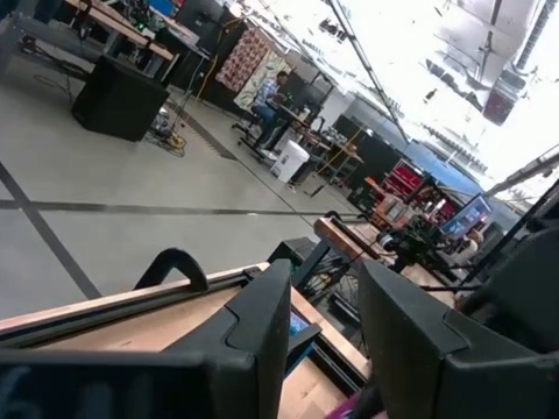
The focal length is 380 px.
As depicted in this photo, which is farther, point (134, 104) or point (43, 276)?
point (134, 104)

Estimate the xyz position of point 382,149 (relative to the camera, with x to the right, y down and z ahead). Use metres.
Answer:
(1.466, -0.851, 5.299)

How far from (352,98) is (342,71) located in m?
0.39

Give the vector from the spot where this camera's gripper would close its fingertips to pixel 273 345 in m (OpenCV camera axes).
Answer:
(-0.016, 0.005, -0.040)

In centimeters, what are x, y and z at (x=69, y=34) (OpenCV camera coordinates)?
(-189.6, -158.5, 347.9)

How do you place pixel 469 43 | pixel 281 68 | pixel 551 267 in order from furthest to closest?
pixel 281 68 > pixel 469 43 > pixel 551 267

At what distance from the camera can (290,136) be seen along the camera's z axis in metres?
5.74

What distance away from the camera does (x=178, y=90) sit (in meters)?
4.85

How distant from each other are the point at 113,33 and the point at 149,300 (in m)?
3.77

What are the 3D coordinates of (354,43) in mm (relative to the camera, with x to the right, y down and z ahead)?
(1010, -2221, 5009)

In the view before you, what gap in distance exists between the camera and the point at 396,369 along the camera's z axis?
0.253 feet

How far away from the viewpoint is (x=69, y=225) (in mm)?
2126

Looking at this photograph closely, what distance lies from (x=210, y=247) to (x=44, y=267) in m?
1.27

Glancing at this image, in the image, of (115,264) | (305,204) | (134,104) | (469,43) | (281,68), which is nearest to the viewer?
(115,264)

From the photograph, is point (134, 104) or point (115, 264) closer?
point (115, 264)

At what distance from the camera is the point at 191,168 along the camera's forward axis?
4.21 m

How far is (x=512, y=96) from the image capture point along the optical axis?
4007 mm

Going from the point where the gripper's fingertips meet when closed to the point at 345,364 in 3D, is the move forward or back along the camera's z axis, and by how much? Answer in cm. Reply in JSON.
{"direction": "forward", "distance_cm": 61.9}

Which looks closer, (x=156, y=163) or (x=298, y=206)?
(x=156, y=163)

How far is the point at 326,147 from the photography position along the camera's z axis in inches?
217.52

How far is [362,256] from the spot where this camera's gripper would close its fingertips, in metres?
1.67

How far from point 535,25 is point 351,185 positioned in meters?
2.92

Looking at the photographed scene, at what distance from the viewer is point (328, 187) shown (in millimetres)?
5932

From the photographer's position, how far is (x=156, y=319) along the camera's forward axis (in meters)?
0.54

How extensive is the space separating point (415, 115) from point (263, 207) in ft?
7.81

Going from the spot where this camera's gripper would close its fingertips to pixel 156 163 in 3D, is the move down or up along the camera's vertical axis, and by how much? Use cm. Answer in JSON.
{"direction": "up", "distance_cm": 46.2}

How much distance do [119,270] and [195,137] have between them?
3.47 metres
